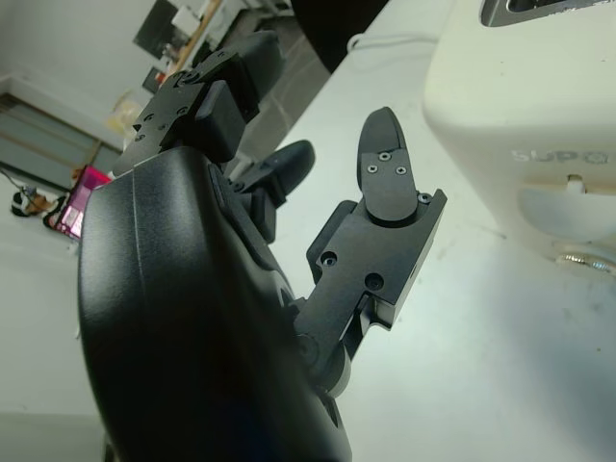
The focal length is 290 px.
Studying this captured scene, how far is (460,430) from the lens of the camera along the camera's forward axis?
0.20 meters

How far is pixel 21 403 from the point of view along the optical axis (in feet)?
3.71

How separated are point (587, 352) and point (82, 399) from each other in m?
1.75

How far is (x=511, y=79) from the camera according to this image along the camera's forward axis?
0.325 ft

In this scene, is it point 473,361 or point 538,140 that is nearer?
point 538,140

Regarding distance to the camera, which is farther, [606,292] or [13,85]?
[13,85]

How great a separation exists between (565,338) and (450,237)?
10.4cm

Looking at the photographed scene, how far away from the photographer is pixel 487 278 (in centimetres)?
22.4

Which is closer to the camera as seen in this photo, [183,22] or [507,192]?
[507,192]

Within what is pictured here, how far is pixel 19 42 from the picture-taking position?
2.78 metres

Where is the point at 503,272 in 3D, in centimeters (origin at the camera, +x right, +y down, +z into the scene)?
(15.6, 3.8, 21.9)

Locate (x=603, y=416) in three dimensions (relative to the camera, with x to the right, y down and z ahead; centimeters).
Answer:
(17.5, 11.2, 15.5)

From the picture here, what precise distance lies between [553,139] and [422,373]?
0.20 metres

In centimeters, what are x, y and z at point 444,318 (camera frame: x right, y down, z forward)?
(11.7, 7.7, 23.4)

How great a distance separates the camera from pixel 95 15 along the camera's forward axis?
2.75 meters

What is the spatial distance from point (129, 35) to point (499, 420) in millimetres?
3876

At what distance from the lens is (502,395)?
0.19 m

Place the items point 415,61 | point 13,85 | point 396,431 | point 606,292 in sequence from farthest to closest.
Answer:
point 13,85 > point 415,61 > point 396,431 > point 606,292

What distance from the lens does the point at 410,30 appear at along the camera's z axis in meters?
0.42

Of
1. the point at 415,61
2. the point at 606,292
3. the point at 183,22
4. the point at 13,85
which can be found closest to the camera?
the point at 606,292

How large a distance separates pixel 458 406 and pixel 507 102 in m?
0.21

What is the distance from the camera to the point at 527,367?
18.8 centimetres

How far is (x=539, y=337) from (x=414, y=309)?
0.284ft
